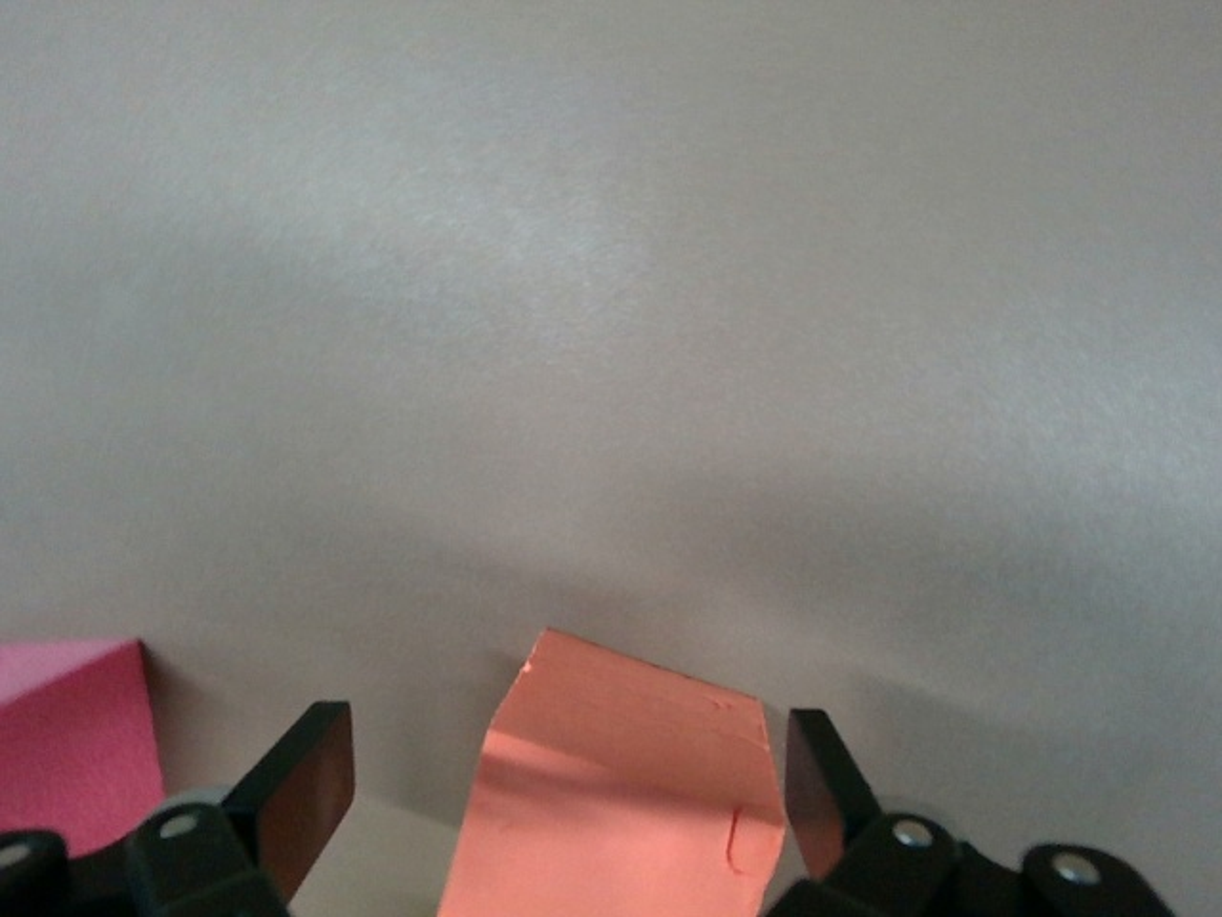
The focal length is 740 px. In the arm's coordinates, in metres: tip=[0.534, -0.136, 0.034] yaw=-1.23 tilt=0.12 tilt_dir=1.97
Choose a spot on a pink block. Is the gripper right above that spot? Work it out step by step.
Pink block: at (625, 801)
Where the gripper would land: (570, 746)
Gap right in the image ≈ 0.015 m
Gap up in the image ≈ 0.001 m
Image right, in the arm's axes = (cos(yaw), sin(yaw)) = (cos(-1.23), sin(-1.23)) = (0.334, -0.942)
Image up, in the arm's axes = (-sin(yaw), cos(yaw)) = (0.942, 0.334)
Move = gap right · image right + gap up · image up = 0.015 · (0.334, -0.942) + 0.001 · (0.942, 0.334) = (0.006, -0.014) m
New position = tip + move = (0.534, -0.136) + (0.006, -0.014) = (0.540, -0.150) m
Distance to move = √(0.006² + (-0.014)²) = 0.015 m
Lined up (within 0.02 m)? 0.015 < 0.02, so yes
